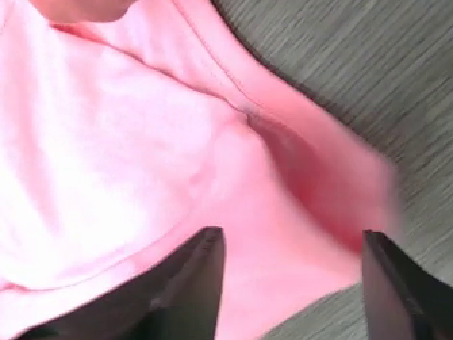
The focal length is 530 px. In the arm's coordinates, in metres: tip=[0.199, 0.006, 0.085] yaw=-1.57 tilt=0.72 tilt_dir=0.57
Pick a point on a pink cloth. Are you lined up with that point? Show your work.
Pink cloth: at (43, 157)
Spot straight below the gripper: (370, 177)
Offset right in the image ≈ -0.185 m
Offset up in the image ≈ -0.012 m (measured parallel to the ground, though from here the point appears above the landing spot)
Image right, in the arm's axes = (cos(yaw), sin(yaw)) = (cos(-1.57), sin(-1.57)) = (0.001, -1.000)
Image up, in the arm's axes = (-sin(yaw), cos(yaw)) = (1.000, 0.001)
Move = offset right × image right + offset up × image up = -0.185 × (0.001, -1.000) + (-0.012) × (1.000, 0.001) = (-0.012, 0.185) m
Goal = tip + move = (0.199, 0.006) + (-0.012, 0.185) = (0.187, 0.191) m
Length of the move = √((-0.012)² + 0.185²) = 0.185 m
Lined up (within 0.02 m)? 0.185 ≥ 0.02, so no
